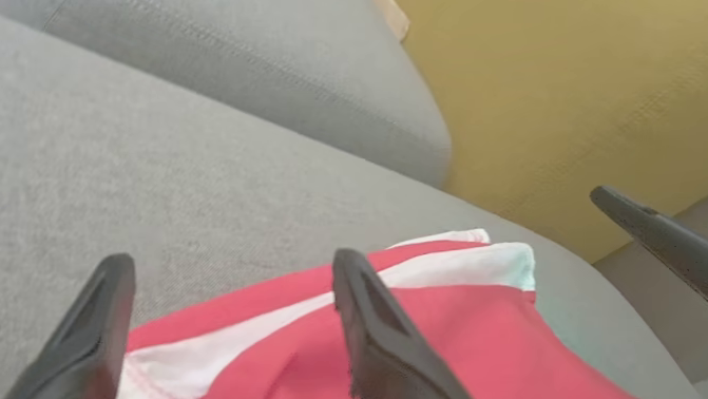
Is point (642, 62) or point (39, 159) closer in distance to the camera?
point (39, 159)

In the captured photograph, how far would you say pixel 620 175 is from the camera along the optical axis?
2.368ft

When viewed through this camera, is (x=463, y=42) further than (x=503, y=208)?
Yes

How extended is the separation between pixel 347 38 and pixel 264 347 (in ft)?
1.733

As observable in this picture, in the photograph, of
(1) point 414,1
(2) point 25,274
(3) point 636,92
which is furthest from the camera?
(1) point 414,1

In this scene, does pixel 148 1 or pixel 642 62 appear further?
pixel 642 62

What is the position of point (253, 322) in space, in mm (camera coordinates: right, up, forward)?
(-32, -40, 163)

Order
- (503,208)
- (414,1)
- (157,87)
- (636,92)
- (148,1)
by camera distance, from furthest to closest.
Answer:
(414,1) > (503,208) > (636,92) > (148,1) > (157,87)

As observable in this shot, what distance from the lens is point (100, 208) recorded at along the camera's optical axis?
0.560 ft

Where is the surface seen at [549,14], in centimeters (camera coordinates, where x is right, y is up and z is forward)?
(25.3, 24.6, 77.0)

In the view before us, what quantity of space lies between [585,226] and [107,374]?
800 mm

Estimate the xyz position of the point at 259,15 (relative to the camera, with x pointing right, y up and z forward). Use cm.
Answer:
(-9.3, 18.3, 51.1)

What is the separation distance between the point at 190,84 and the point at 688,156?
2.032 feet

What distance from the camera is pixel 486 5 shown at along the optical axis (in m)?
0.841

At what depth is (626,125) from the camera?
687 mm

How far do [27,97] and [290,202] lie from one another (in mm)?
133

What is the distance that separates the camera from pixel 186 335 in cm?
14.9

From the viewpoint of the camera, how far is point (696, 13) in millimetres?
669

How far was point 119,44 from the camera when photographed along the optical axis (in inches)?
16.22

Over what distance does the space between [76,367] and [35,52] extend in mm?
203

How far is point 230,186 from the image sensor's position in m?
0.239

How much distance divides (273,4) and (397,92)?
19.1 cm

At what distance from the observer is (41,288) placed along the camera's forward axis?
0.134 meters
